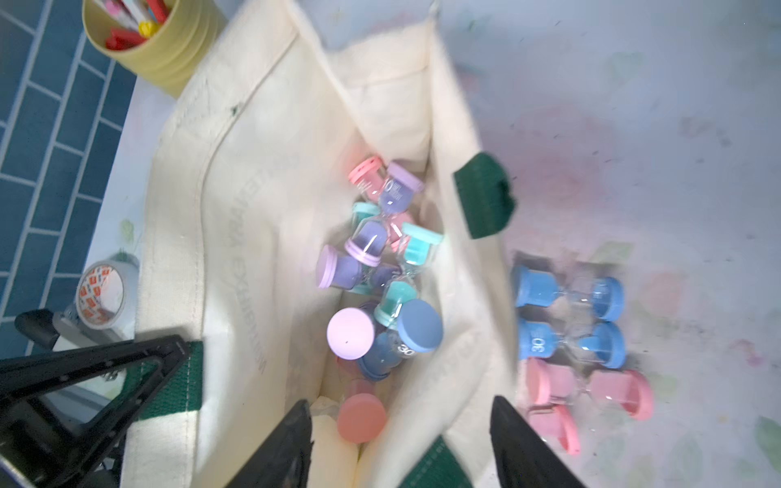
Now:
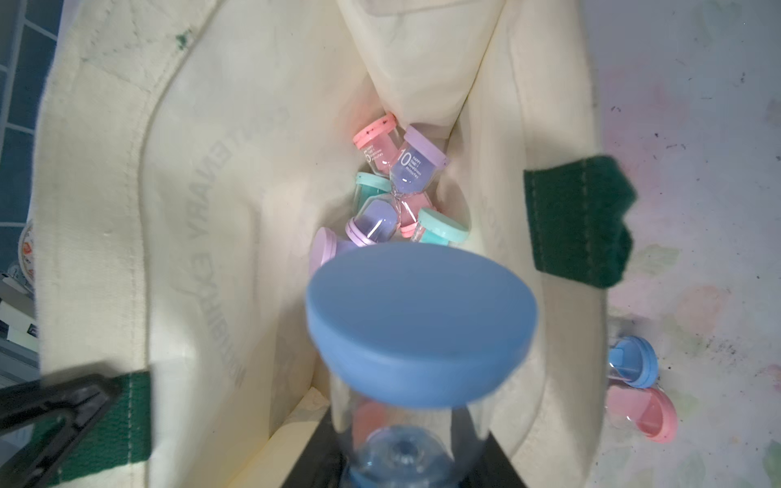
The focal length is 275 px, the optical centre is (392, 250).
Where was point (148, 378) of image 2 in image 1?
[202, 346]
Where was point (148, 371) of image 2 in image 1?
[202, 341]
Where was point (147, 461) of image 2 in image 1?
[198, 411]
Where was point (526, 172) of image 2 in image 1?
[454, 173]
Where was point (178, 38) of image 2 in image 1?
[232, 109]
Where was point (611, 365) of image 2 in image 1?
[587, 347]
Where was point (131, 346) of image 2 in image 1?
[193, 319]
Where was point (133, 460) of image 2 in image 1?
[189, 408]
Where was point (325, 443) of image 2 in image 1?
on the gripper
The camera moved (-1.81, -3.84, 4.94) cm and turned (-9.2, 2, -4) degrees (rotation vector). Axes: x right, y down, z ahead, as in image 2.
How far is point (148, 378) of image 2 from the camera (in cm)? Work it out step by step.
In image 1: (202, 346)
Lens distortion: small, but non-square pixels can throw off triangulation
Estimated depth ≈ 13.1 cm
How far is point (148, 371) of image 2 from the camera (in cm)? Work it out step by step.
In image 1: (202, 341)
Lens distortion: small, but non-square pixels can throw off triangulation
Estimated depth ≈ 13.1 cm
